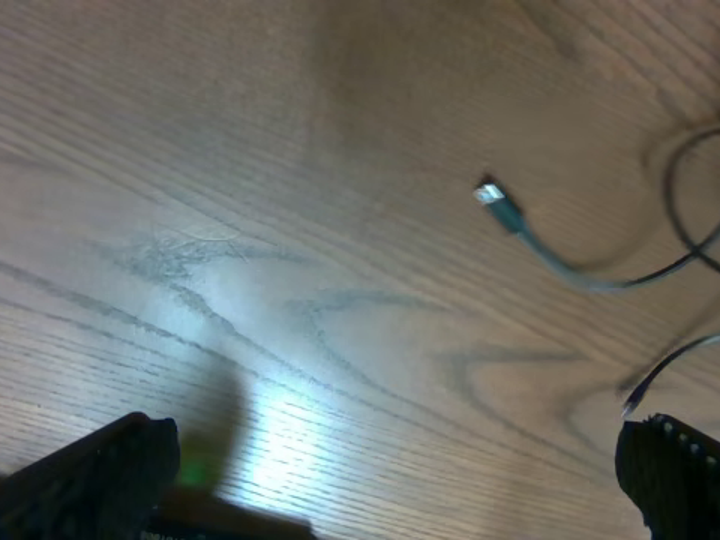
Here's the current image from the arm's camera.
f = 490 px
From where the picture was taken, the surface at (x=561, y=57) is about 302 millimetres away.
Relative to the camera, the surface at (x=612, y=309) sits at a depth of 346 millimetres.
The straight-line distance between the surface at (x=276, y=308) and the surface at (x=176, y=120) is 126 millimetres.
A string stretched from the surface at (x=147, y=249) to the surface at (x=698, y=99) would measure 377 millimetres.
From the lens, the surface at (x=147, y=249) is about 304 millimetres away.
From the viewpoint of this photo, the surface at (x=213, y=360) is 324 millimetres away.
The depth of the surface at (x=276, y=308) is 320 millimetres.
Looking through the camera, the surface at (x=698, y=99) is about 317 millimetres away.
